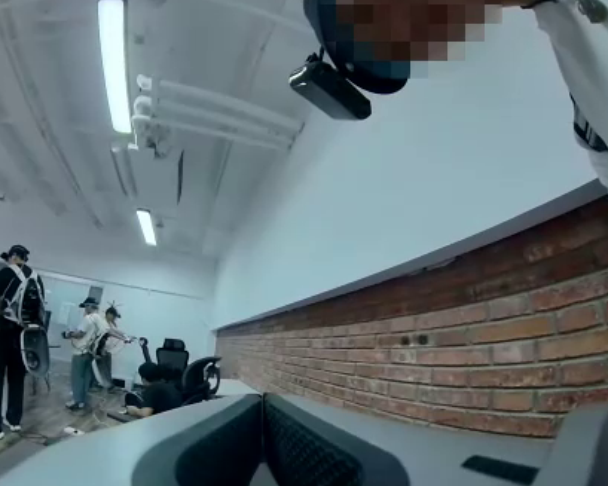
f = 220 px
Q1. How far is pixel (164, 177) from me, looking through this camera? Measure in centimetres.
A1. Looks like 218.0 cm.

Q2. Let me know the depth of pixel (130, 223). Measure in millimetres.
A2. Its depth is about 4179 mm.

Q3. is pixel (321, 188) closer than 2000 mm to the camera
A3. yes

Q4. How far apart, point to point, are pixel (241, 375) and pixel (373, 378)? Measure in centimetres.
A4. Around 199.1 cm.

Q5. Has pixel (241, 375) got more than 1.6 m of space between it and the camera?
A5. yes

